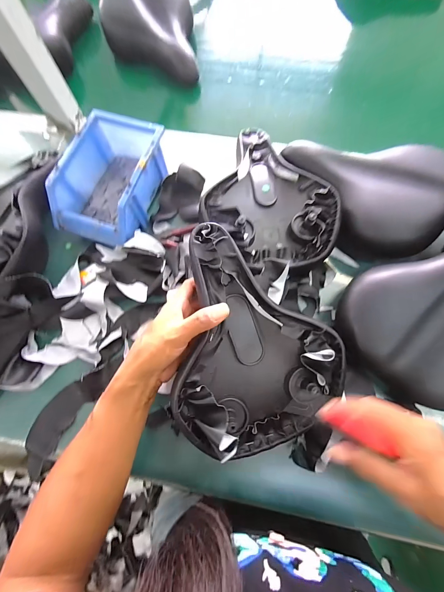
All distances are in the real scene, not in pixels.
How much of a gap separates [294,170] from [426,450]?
34.7cm

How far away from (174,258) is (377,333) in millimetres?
275

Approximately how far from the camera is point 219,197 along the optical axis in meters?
0.346

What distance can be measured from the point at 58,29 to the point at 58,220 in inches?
18.21

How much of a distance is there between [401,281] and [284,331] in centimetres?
15.5

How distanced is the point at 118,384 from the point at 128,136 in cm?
38.0

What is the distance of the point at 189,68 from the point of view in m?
0.509

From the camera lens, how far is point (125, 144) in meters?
0.430

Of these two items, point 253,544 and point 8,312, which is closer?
point 253,544

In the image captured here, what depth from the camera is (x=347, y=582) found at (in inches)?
6.74

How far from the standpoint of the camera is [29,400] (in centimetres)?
38.2

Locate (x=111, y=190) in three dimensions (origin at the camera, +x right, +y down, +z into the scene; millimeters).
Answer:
(-183, -175, 427)

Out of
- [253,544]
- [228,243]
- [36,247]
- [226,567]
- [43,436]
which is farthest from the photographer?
[36,247]

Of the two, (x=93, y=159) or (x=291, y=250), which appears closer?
(x=291, y=250)

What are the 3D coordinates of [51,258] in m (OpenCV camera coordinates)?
(-0.256, -0.056, 0.385)

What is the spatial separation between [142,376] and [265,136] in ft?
1.297

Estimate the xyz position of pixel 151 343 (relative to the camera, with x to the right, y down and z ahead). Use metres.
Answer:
(-0.070, 0.048, 0.255)

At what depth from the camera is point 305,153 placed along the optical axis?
0.388 meters

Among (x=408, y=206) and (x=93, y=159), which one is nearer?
(x=408, y=206)

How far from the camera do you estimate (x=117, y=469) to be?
0.256 m

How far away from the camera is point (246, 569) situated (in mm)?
173

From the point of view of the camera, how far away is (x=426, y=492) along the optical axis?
7.41 inches

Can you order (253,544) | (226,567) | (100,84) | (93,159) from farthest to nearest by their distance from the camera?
(100,84) > (93,159) > (253,544) > (226,567)
